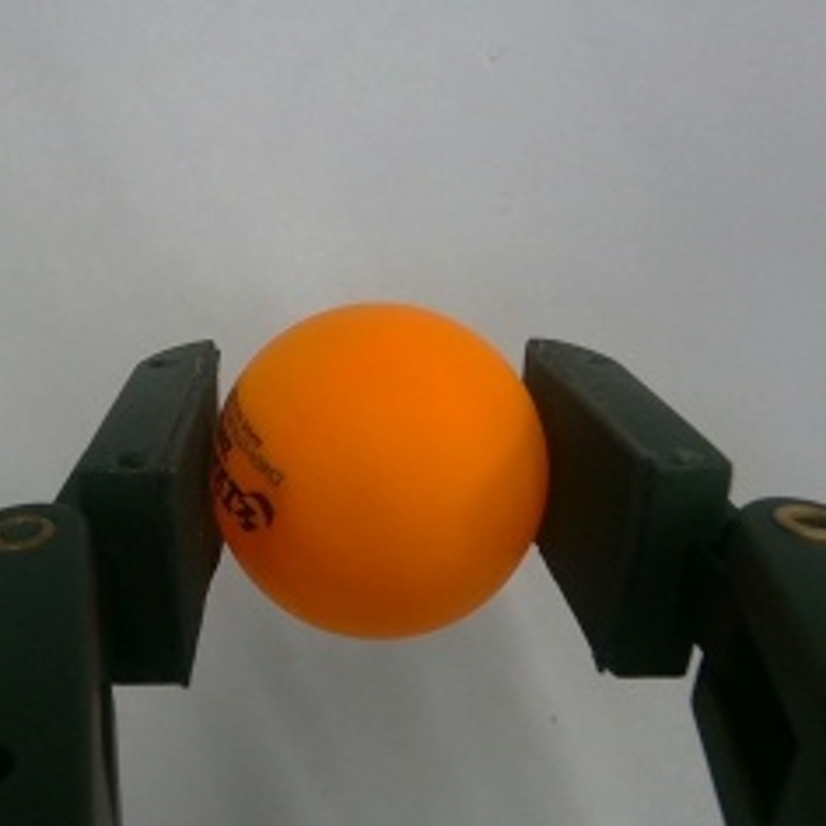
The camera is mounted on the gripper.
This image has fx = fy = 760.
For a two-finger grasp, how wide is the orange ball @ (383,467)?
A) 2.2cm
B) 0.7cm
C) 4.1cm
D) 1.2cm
C
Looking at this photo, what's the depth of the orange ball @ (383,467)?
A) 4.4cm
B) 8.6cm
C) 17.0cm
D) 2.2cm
B
